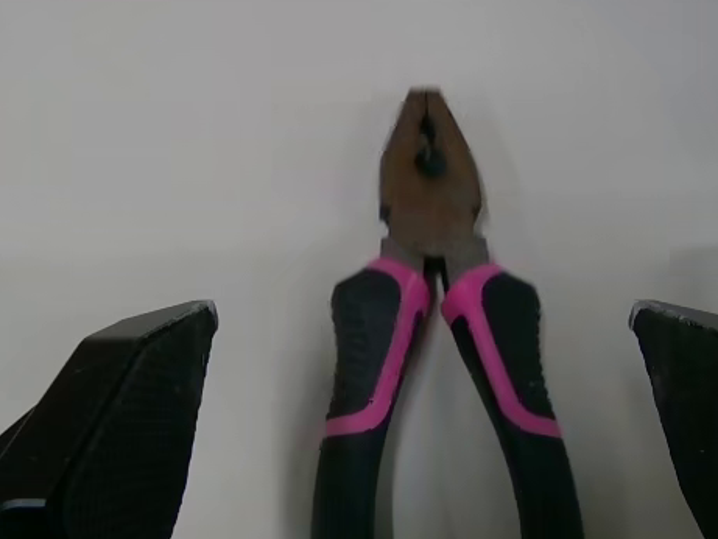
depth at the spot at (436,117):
17.8 cm.
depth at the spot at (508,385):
13.8 cm.
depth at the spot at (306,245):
16.4 cm.
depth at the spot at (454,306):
14.9 cm.
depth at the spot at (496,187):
18.0 cm.
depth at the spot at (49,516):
5.6 cm.
